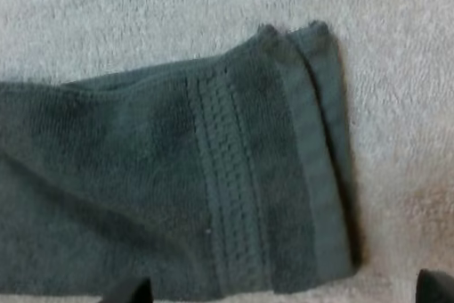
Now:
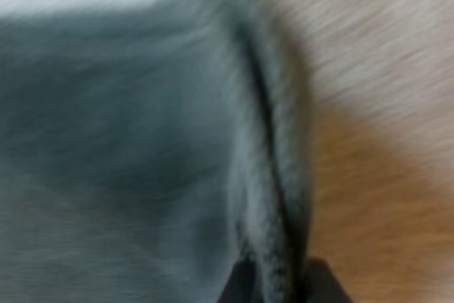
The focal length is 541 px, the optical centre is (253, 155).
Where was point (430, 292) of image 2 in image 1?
out of view
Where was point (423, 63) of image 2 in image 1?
out of view
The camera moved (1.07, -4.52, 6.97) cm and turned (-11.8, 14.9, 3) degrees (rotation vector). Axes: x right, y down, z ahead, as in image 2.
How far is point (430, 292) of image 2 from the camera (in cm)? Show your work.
Same point in image 1: out of view, so can't triangulate
Estimated depth ≈ 20.2 cm
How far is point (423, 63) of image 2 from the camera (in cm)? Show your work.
Same point in image 1: out of view, so can't triangulate
Estimated depth ≈ 19.7 cm
